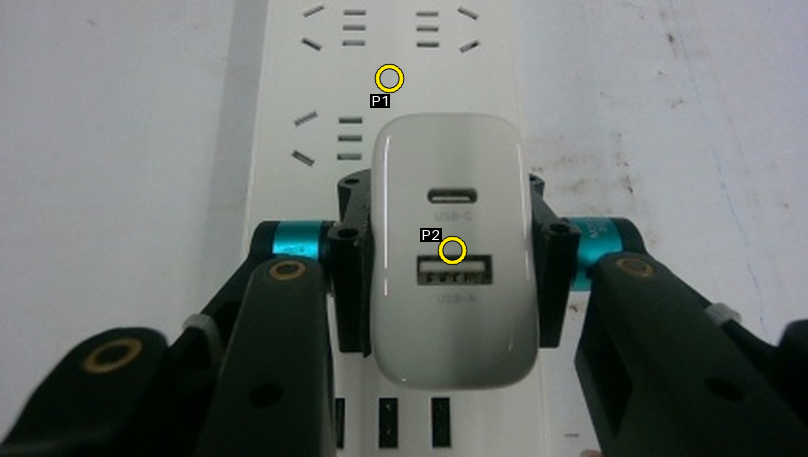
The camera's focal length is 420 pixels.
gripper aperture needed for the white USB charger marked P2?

1.3 in or so.

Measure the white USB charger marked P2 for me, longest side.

close to 2.4 in

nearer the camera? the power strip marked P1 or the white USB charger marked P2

Looks like the white USB charger.

